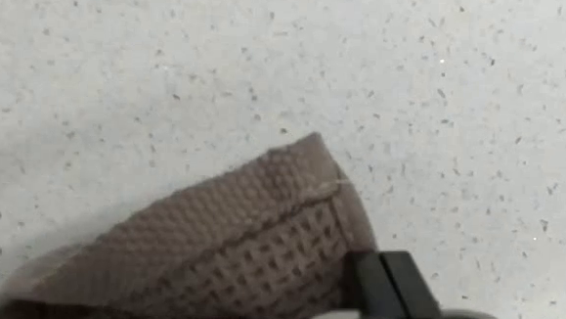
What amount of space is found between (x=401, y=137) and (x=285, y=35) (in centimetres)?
6.2

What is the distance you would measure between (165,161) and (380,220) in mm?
92

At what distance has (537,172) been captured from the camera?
30.7 cm

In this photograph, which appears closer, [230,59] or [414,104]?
[230,59]

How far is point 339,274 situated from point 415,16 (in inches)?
5.50

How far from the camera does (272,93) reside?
27.3 centimetres

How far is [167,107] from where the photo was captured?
0.869ft

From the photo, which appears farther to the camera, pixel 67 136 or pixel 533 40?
pixel 533 40

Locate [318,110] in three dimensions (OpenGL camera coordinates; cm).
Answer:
(1.3, 1.9, -27.9)

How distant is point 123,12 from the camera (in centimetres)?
25.4

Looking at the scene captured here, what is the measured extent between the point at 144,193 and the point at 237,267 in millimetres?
110

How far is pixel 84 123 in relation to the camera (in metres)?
0.260

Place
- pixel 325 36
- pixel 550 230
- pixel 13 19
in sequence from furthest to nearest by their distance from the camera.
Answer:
pixel 550 230
pixel 325 36
pixel 13 19

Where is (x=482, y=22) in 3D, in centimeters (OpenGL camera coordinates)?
(7.7, 5.3, -28.5)

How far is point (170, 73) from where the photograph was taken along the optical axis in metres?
0.263

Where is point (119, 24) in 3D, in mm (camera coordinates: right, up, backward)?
(-58, 47, -255)

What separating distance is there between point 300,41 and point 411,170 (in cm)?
7.0

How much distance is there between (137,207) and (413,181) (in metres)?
0.112

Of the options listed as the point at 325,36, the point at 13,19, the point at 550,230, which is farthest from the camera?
the point at 550,230

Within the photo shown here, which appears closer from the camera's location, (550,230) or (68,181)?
(68,181)

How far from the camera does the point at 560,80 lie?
0.299 meters

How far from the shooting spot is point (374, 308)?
0.446 feet

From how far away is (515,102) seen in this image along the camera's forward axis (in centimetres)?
29.7
